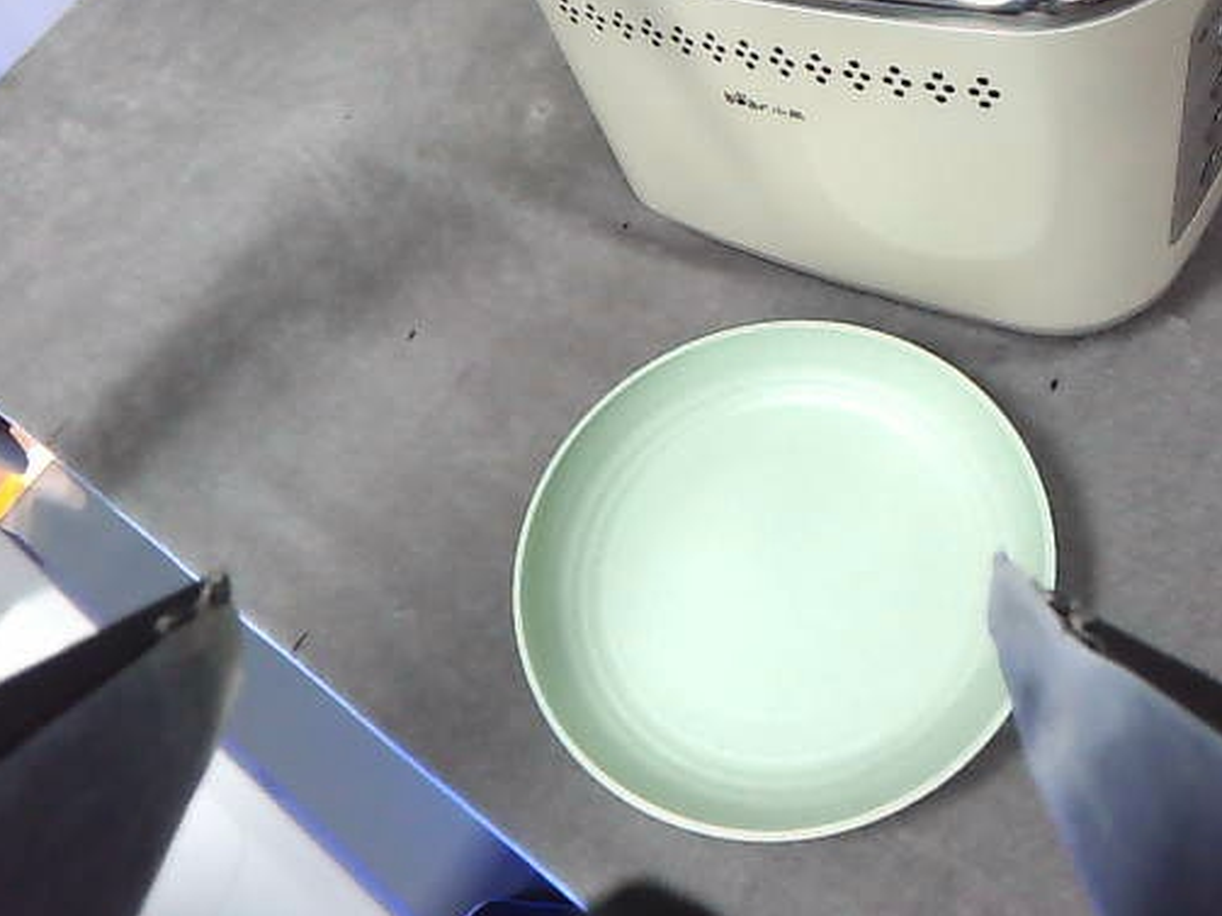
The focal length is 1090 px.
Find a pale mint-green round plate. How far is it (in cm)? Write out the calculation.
Position in the image: (783, 574)
Endpoints: (691, 832), (865, 329)
Size in pixels = √((865 - 691)² + (832 - 329)²) = 532 px
Physical size ≈ 20.0 cm
Distance = focal length · physical size / size in pixels = 1090 · 20.0 / 532 = 41.0 cm
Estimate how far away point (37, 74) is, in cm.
79.9
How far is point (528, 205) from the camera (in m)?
0.57
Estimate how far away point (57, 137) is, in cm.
74.8
